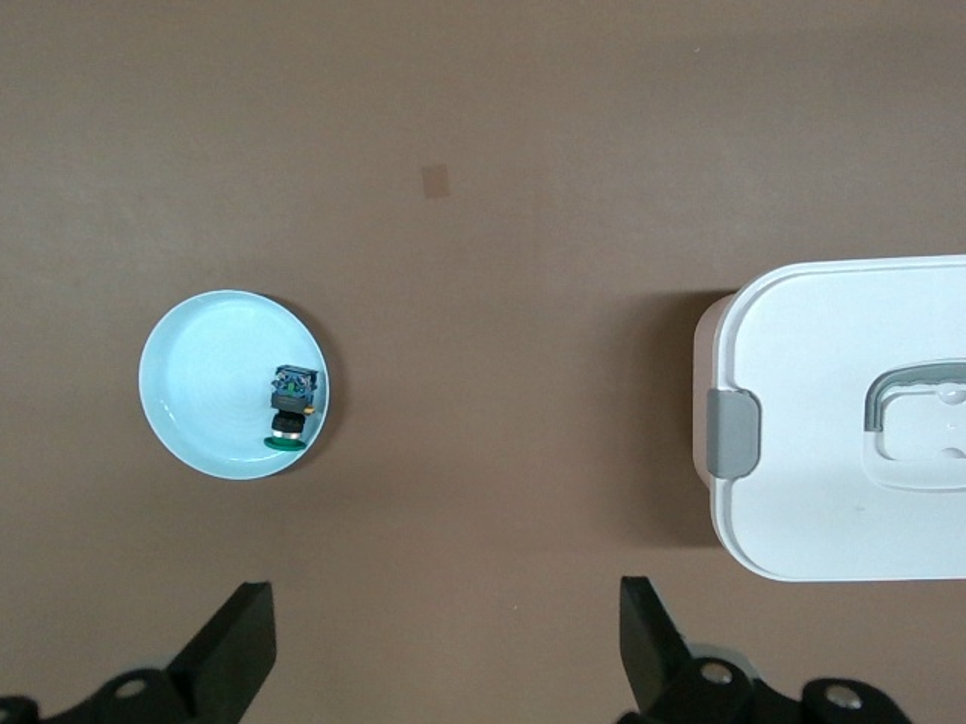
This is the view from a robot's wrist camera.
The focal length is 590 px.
Question: Find the blue plate. Give the pixel, then the depth in inches. Answer in JSON.
Answer: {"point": [204, 379], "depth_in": 22.7}

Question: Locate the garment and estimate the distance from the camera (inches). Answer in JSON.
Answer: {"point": null, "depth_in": null}

